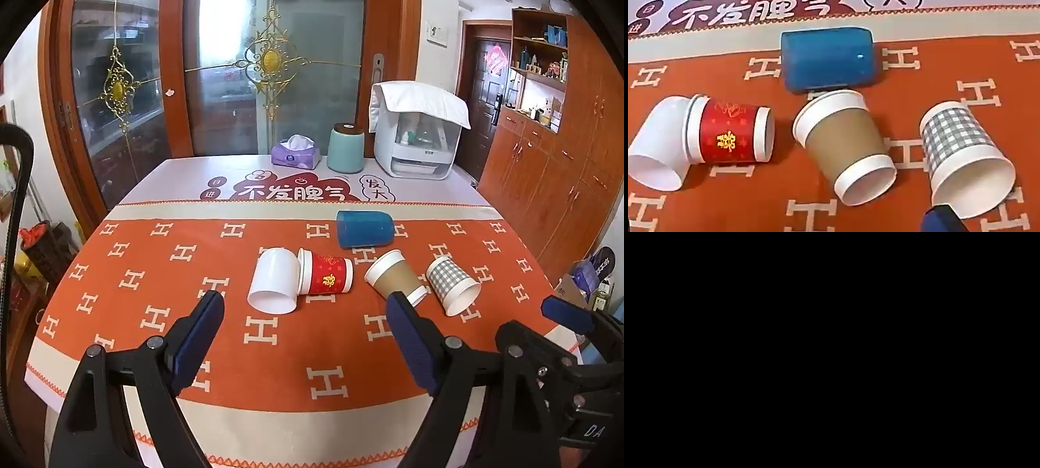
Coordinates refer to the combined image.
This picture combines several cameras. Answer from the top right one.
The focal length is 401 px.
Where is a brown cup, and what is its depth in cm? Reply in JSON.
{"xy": [846, 146], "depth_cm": 32.3}
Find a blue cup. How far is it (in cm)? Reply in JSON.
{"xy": [826, 59], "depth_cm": 43.5}
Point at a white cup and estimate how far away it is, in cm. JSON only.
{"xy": [657, 145], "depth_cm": 37.2}
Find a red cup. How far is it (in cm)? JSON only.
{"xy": [732, 140], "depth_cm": 37.0}
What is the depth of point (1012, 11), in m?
0.498
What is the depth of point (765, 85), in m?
0.491
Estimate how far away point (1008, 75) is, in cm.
41.4
